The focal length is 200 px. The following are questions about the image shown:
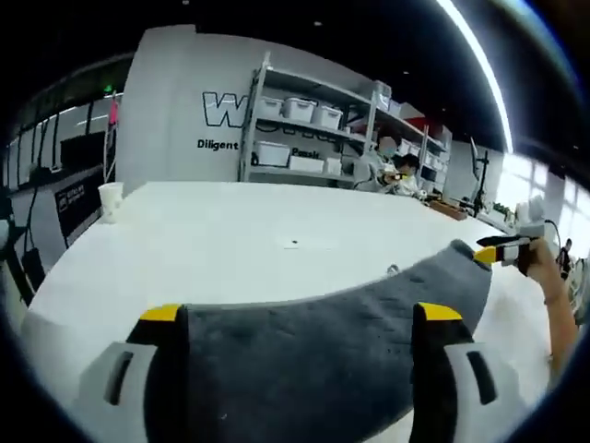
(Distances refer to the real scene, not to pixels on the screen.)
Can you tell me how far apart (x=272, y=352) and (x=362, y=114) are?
338.9 centimetres

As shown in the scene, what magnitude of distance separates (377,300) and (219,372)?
205mm

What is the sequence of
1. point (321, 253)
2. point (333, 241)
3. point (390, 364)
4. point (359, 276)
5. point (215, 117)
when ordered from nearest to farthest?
1. point (390, 364)
2. point (359, 276)
3. point (321, 253)
4. point (333, 241)
5. point (215, 117)

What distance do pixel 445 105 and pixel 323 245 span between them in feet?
14.887

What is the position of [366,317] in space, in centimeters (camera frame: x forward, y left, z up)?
(19.7, -7.8, -11.1)

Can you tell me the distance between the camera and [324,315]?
199 mm

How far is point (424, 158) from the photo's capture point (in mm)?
3016

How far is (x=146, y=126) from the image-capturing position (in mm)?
1523

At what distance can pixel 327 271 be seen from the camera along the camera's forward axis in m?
0.297

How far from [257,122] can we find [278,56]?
1.082 metres

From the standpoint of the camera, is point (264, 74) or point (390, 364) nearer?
point (390, 364)

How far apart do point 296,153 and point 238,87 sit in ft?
4.113

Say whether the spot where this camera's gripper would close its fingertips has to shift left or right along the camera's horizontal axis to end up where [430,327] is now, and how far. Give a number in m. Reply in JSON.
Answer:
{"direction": "right", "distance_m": 0.070}

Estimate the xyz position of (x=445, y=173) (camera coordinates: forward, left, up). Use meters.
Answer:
(3.655, -3.583, 1.190)

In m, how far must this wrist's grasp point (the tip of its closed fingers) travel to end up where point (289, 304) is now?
0.103

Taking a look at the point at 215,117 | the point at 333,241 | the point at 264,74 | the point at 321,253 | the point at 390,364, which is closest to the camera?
the point at 390,364

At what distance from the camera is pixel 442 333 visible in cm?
6.5

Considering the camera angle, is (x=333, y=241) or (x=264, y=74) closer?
(x=333, y=241)

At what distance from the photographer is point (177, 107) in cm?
167.8

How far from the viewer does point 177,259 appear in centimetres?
25.2

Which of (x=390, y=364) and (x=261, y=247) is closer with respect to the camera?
(x=390, y=364)

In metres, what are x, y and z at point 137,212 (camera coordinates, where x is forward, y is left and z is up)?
(0.374, 0.415, 0.023)

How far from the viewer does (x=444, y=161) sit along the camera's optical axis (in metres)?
3.615

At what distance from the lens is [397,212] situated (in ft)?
2.627

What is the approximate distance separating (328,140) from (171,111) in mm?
2268

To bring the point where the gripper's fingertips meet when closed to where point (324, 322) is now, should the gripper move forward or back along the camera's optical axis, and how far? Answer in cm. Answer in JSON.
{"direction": "forward", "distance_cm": 6.4}

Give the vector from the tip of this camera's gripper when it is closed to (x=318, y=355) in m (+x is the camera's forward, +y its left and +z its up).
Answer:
(0.022, -0.020, -0.071)
